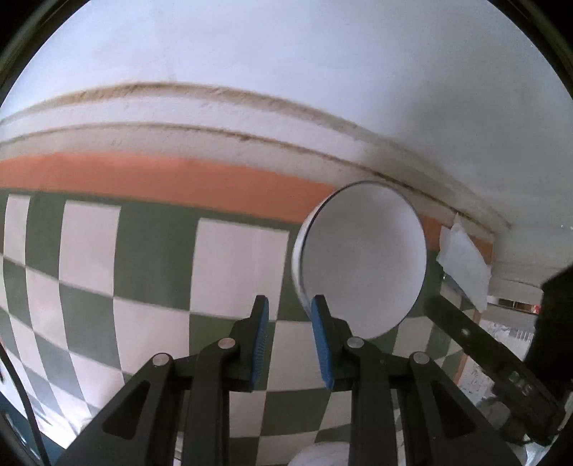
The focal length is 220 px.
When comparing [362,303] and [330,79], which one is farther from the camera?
[362,303]

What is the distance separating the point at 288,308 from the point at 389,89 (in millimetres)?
184

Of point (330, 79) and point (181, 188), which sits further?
point (181, 188)

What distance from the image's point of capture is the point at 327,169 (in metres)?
0.188

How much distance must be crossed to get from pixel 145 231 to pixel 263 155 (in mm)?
114

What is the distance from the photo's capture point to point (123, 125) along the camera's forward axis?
0.133 metres

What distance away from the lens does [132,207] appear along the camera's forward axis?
0.466 feet

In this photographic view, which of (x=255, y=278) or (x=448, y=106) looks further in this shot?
(x=255, y=278)

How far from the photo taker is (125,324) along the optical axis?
14.0cm

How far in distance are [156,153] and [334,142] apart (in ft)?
0.499

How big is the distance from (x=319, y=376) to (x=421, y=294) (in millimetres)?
153

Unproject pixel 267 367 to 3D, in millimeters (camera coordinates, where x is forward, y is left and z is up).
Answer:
(177, 20, -112)

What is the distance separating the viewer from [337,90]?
0.121 metres

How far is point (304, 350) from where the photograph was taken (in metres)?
0.187

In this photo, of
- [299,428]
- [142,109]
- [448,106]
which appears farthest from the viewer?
[299,428]

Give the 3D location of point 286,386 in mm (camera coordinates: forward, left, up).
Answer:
(183, 3, -139)

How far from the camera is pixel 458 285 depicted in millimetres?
255

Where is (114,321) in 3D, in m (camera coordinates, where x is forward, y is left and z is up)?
(0.137, 0.152, -0.067)

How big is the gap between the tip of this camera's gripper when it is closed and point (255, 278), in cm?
5.1

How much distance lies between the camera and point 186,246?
15.7 centimetres

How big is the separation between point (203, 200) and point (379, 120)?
15.3 cm

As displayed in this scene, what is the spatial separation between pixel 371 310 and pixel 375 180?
0.416ft

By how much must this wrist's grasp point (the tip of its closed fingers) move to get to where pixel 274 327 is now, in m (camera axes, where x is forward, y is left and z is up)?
(0.048, 0.013, -0.036)

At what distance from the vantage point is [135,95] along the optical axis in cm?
11.2

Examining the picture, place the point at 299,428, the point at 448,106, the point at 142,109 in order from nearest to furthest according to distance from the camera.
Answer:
the point at 448,106 → the point at 142,109 → the point at 299,428

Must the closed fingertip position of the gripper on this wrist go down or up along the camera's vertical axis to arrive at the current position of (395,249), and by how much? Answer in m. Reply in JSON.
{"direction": "up", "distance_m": 0.030}

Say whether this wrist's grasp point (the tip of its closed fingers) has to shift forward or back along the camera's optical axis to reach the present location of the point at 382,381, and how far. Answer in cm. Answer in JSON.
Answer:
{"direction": "back", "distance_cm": 7.9}
